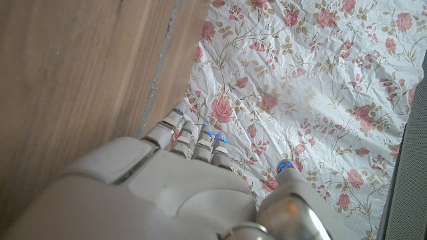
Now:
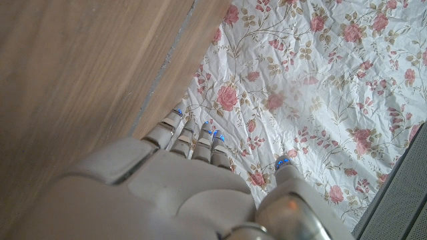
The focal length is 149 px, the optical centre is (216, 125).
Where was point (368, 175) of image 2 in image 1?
[381, 149]
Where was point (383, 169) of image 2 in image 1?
[394, 139]
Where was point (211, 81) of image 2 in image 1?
[202, 97]
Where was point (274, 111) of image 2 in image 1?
[271, 110]
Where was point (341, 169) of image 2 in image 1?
[353, 151]
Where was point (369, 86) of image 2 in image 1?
[355, 63]
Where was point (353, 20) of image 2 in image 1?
[324, 7]
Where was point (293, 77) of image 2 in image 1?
[281, 73]
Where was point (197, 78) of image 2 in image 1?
[187, 98]
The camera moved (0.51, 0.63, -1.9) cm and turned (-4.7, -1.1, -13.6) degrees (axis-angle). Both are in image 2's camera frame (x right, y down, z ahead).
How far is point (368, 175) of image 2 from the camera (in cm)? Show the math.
Same point in image 1: (381, 149)
Lens distortion: small
Corrected for the turn = (381, 149) rotated by (4.7, 1.1, 13.6) degrees = (375, 175)
Shift in x = 375 - 368 = 7 px, too small to triangulate
Depth ≈ 57.5 cm
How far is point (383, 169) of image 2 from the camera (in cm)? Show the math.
Same point in image 1: (394, 139)
Lens distortion: small
Corrected for the turn = (394, 139) rotated by (4.7, 1.1, 13.6) degrees = (391, 169)
Shift in x = 391 - 383 = 8 px, too small to triangulate
Depth ≈ 57.5 cm
